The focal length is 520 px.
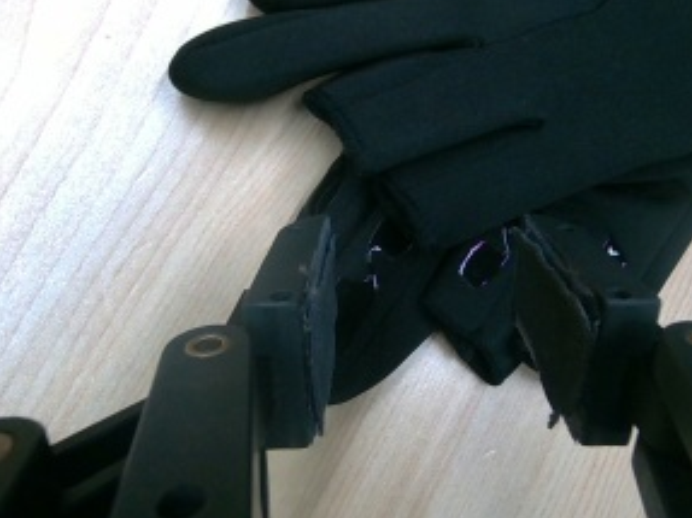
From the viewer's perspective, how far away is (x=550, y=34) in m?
0.139

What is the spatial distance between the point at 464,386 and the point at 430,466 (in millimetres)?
24

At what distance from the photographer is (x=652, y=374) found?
0.071m

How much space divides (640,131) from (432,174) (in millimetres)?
61

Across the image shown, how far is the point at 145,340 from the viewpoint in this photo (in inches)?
5.31

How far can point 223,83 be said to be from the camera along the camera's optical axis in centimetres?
13.5

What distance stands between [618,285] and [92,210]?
4.84 inches

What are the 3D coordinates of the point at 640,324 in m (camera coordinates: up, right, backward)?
(-0.009, 0.043, -0.072)

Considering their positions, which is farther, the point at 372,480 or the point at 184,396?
the point at 372,480

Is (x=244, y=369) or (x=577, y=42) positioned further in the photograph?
(x=577, y=42)

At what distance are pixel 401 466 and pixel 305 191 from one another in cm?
8.0

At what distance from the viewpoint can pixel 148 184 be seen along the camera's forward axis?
0.141 m

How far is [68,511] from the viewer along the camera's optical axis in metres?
0.064

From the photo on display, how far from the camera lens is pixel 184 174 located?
5.60 inches

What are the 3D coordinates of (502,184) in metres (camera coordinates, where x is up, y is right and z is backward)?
(0.020, 0.042, -0.136)

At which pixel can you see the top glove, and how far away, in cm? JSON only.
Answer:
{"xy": [606, 90], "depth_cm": 13.9}

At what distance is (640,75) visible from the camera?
0.458 ft
